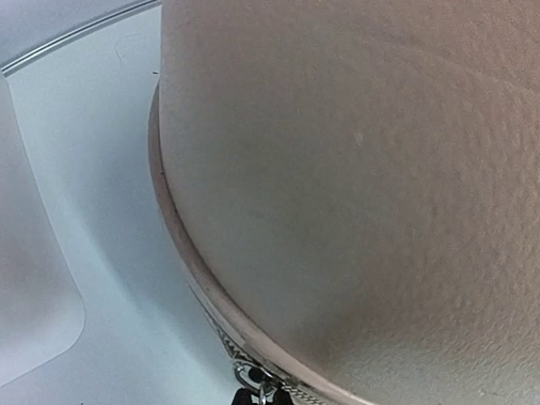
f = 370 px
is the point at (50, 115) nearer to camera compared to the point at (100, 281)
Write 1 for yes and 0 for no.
0
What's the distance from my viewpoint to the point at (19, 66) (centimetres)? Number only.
27.6
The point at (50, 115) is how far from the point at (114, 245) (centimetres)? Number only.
13.0
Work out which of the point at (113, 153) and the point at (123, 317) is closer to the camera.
point at (123, 317)
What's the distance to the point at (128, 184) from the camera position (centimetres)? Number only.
23.7
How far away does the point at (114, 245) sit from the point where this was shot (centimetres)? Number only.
21.6
